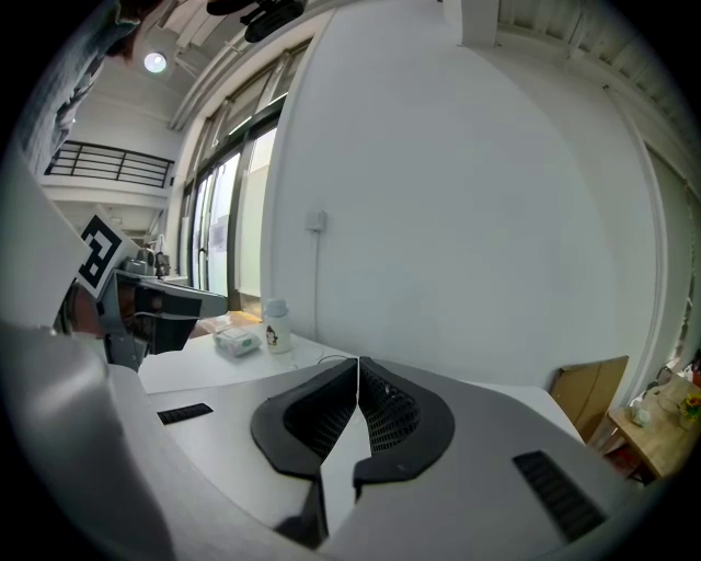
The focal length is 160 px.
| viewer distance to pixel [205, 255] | 179cm |
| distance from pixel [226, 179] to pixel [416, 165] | 227cm |
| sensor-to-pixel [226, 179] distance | 154cm |
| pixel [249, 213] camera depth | 138cm |
